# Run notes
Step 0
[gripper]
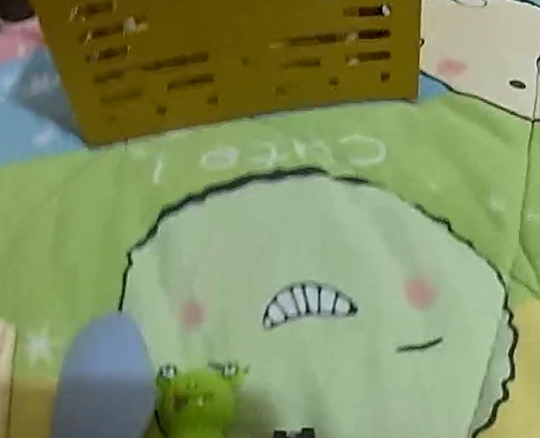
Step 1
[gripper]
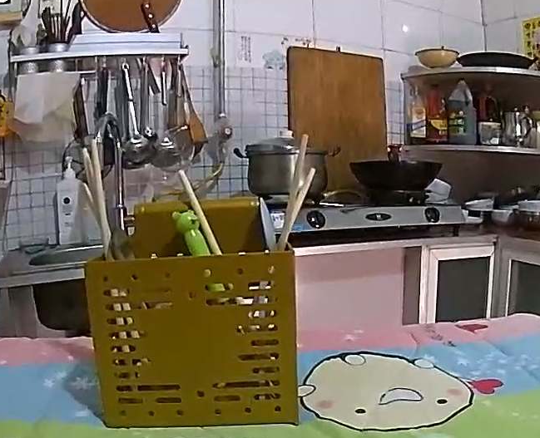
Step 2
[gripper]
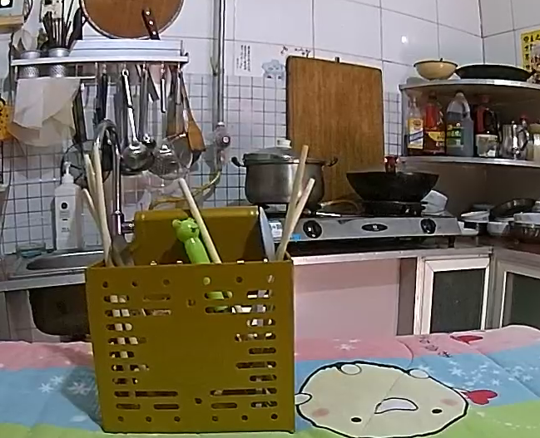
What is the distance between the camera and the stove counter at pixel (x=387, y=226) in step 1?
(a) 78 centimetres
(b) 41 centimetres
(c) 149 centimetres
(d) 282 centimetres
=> (c)
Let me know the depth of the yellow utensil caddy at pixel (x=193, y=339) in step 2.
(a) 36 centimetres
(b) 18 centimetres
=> (a)
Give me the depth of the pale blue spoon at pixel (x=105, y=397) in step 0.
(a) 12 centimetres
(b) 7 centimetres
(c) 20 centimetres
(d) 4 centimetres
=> (a)
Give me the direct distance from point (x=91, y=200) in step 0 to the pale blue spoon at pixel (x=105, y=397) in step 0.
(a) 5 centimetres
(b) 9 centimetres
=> (b)
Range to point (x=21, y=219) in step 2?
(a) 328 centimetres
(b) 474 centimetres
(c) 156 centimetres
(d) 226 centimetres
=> (c)
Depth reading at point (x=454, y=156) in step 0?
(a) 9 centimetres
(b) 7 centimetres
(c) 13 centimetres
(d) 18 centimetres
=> (d)
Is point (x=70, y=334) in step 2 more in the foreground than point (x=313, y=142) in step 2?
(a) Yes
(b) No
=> (a)
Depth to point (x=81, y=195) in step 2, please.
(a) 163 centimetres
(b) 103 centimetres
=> (a)
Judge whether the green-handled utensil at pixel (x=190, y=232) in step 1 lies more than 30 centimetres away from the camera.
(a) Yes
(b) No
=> (a)
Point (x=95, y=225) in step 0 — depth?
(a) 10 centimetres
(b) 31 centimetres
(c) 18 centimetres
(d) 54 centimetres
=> (c)
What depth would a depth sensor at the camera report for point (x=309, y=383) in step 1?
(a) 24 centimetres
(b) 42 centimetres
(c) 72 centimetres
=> (b)
